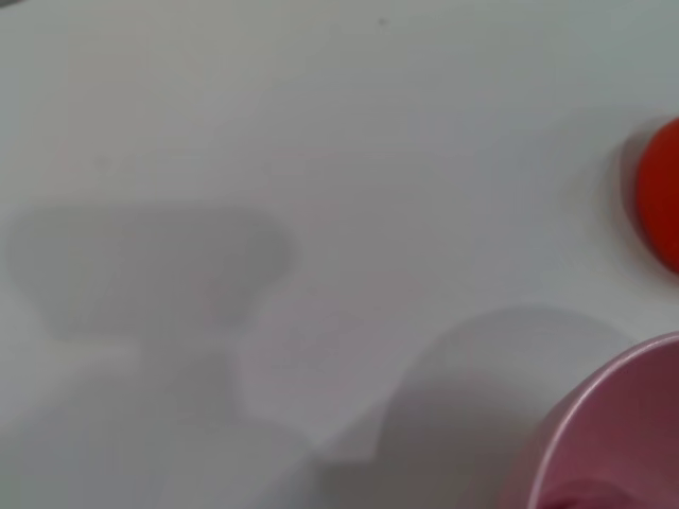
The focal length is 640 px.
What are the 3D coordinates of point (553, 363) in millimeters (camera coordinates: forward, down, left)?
(257, 42, -87)

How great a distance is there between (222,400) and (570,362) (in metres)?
0.136

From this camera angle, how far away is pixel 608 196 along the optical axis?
0.957 ft

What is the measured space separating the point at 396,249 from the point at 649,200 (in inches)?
4.50

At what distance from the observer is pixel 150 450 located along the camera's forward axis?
0.220 m

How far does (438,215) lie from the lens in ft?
0.896

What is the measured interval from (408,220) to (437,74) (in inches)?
3.06

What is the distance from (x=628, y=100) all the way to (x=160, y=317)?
0.241 m

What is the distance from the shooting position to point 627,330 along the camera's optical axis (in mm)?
268

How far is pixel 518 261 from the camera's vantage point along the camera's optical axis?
0.271 meters

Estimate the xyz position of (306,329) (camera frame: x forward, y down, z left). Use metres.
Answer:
(0.244, 0.027, 0.010)

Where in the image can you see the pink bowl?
(611, 423)

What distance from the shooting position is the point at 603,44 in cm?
32.6

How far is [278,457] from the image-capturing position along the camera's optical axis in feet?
0.741

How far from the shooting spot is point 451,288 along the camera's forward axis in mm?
261
